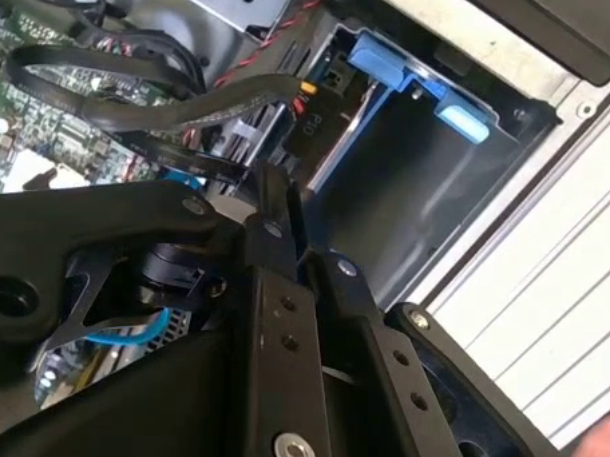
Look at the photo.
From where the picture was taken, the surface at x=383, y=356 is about 0.095 m away.
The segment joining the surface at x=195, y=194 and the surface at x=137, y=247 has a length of 0.024 m.
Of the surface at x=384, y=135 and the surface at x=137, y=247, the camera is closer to the surface at x=137, y=247.
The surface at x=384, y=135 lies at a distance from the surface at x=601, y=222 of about 0.167 m.
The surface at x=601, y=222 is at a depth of 0.347 m.
